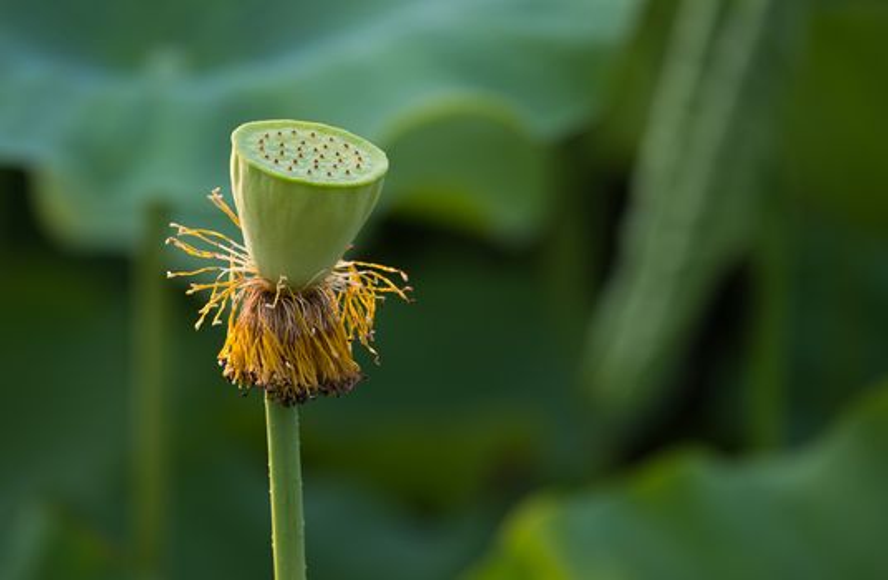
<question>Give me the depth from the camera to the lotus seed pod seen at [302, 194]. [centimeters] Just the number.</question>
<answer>84.4</answer>
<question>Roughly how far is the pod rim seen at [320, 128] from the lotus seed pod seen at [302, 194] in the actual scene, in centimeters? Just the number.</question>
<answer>4.6</answer>
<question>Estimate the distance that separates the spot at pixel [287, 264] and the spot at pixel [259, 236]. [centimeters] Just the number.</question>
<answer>1.8</answer>
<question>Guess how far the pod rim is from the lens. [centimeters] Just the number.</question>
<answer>88.0</answer>
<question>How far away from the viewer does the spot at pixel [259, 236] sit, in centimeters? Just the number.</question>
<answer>86.1</answer>
